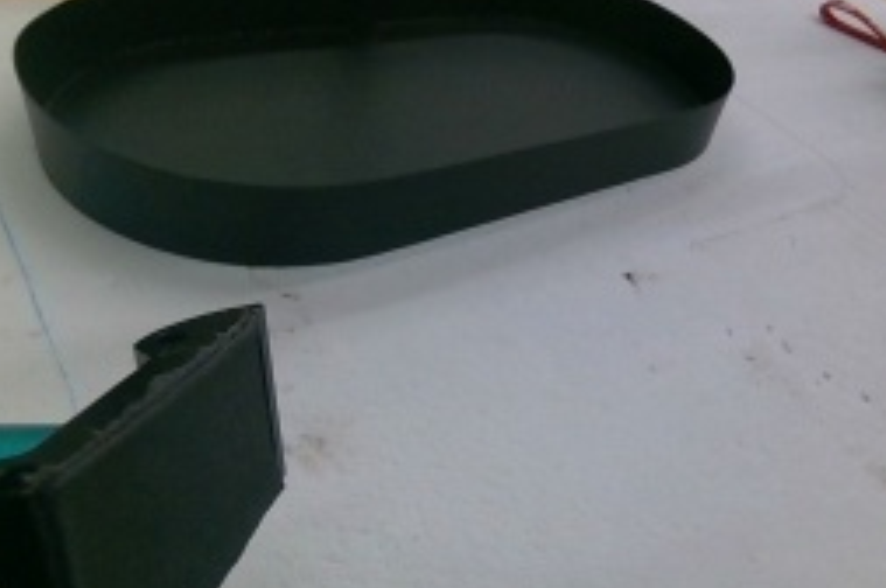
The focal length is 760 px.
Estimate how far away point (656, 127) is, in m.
0.31
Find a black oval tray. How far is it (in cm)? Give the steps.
Pixel: (295, 113)
Edge pixels: (34, 119), (720, 108)
Span in the image = sqrt((720 - 34)**2 + (119 - 108)**2) = 686 px
Real span ~ 25.1 cm
Depth = focal length * real span / span in the image = 760 * 25.1 / 686 = 27.8 cm
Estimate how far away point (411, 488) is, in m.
0.19
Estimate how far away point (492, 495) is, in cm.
19.5
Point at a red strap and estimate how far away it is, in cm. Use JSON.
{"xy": [835, 12], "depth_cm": 60.3}
